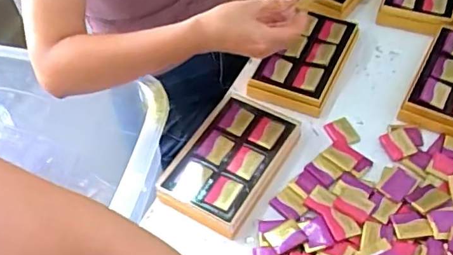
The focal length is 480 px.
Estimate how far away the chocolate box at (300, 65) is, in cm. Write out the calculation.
Edges: (324, 15), (279, 106)
True size ≈ 13.9 cm
Size in the image = √((324 − 279)² + (106 − 15)²) = 102 px
Depth = focal length × true size / size in the image = 480 × 13.9 / 102 = 65.4 cm
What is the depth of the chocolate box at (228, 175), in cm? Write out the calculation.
Edges: (264, 106), (190, 218)
True size ≈ 16.2 cm
Size in the image = √((264 − 190)² + (218 − 106)²) = 134 px
Depth = focal length × true size / size in the image = 480 × 16.2 / 134 = 58.0 cm
